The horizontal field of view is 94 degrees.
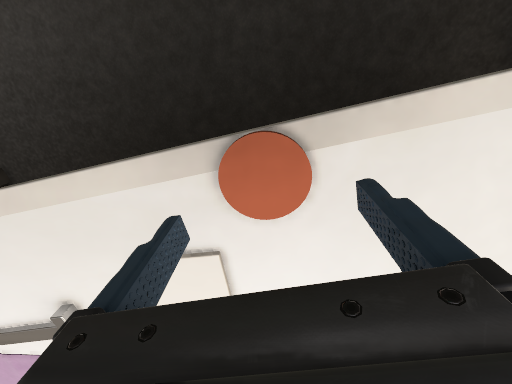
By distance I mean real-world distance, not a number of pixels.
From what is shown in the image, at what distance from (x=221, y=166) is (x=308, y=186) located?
0.080 meters

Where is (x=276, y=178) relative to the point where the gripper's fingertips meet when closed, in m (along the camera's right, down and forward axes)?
(0.011, -0.025, 0.060)

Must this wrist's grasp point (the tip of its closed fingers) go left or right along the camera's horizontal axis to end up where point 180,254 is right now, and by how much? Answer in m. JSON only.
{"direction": "left", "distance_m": 0.053}

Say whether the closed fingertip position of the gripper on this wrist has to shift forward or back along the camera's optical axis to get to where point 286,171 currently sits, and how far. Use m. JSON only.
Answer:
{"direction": "forward", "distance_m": 0.057}

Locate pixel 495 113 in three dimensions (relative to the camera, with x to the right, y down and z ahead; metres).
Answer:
(0.188, -0.062, 0.187)

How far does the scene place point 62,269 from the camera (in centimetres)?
28.2

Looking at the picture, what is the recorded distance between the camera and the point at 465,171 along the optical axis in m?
0.207

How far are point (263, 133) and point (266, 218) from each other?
3.20 inches

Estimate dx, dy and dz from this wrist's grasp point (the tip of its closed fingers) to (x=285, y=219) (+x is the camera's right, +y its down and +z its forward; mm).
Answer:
(23, 15, 85)

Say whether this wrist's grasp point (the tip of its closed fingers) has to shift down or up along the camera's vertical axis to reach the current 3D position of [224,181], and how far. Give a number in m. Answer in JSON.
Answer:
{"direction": "up", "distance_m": 0.022}

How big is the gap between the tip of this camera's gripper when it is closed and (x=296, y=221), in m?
0.093

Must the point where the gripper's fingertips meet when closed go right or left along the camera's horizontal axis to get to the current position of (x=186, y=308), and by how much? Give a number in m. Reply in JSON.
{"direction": "left", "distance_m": 0.026}

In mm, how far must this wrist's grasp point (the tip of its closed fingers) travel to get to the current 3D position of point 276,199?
70

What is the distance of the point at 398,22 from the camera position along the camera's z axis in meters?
0.765

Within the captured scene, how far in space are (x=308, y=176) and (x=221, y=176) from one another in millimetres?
78

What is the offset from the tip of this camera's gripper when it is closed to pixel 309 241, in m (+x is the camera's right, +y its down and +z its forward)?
(0.049, 0.039, 0.095)

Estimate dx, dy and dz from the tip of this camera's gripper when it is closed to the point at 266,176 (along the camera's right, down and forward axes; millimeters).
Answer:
(2, -27, 60)

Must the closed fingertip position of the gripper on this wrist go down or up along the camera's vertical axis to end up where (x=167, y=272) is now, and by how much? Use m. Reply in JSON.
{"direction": "down", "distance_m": 0.030}

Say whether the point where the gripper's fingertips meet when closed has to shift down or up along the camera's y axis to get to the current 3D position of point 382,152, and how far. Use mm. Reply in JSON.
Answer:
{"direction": "up", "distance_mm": 47}

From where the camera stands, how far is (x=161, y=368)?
5.1 cm
